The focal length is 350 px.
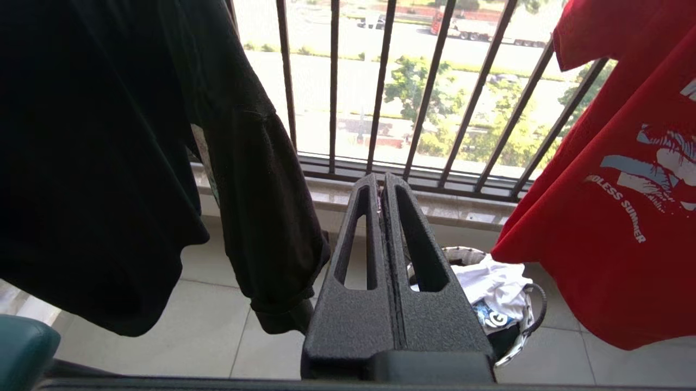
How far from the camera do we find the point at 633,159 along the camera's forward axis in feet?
1.43

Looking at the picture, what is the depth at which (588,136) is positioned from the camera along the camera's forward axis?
46.8cm

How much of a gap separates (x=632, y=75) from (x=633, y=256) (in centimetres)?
26.5

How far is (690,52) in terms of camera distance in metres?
0.35

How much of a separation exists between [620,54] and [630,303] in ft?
1.30

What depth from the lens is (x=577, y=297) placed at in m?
0.62

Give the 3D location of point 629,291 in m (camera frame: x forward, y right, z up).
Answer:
(0.544, 0.443, -0.141)

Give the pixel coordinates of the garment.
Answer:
[625, 180]

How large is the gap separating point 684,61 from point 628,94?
62 millimetres

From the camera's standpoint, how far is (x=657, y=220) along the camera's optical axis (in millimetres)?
459

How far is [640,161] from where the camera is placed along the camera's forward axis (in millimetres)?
432

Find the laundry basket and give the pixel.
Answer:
(517, 342)

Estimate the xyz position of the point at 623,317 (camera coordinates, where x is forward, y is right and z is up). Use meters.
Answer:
(0.580, 0.461, -0.195)

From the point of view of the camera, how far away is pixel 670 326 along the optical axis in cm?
55.4

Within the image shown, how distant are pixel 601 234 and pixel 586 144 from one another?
0.15 meters

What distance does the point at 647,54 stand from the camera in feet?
1.25
